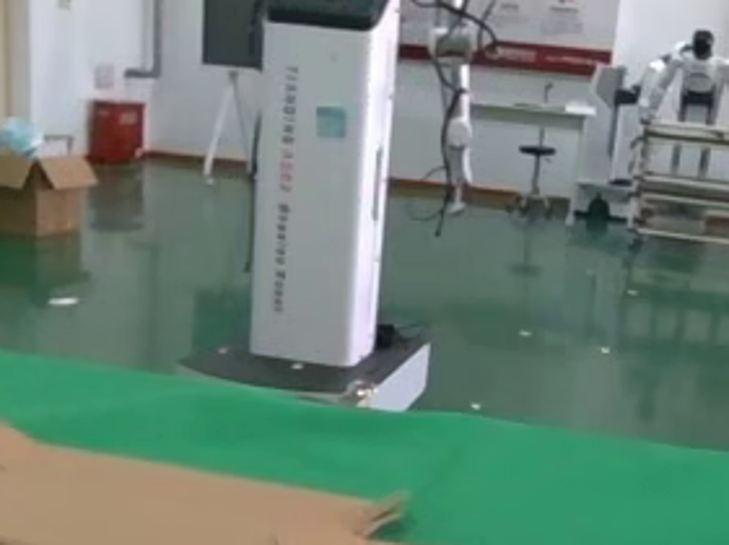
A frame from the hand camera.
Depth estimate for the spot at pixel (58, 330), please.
3.85 m
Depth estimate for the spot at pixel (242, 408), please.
0.82 m
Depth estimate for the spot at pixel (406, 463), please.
0.73 m
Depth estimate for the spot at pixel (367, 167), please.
2.54 m
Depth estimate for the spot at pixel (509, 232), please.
6.06 m
